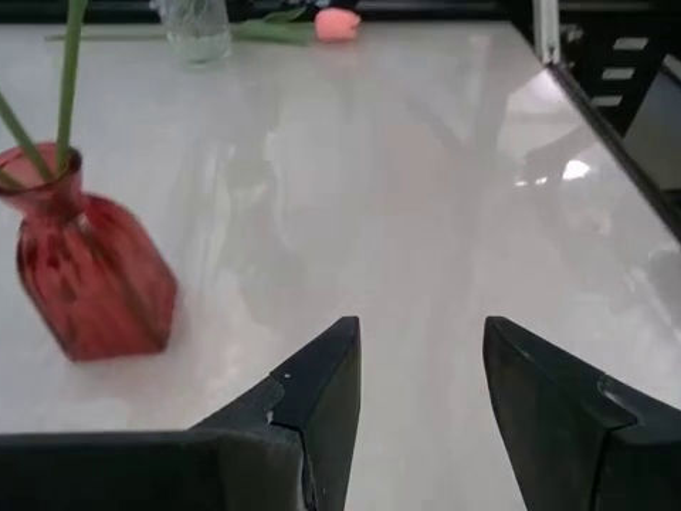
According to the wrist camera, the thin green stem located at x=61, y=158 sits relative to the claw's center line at 30 mm up.
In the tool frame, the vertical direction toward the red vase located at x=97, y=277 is down.
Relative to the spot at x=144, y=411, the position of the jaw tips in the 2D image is higher.
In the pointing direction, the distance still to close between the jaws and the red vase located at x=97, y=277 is 103 mm.
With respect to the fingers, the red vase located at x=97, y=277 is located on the left.
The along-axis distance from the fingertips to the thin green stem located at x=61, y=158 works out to 100 mm.
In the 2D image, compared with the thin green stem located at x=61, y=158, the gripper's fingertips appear lower.
